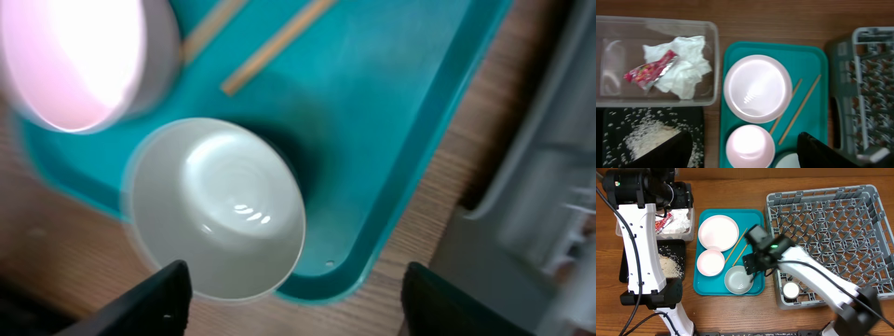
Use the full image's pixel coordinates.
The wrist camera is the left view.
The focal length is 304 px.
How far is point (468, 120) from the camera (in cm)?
18.3
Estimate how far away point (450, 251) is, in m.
0.19
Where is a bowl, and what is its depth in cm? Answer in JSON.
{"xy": [219, 219], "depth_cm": 22.3}
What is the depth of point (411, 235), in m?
0.21
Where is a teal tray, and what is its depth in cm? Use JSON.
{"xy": [391, 111], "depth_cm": 18.8}
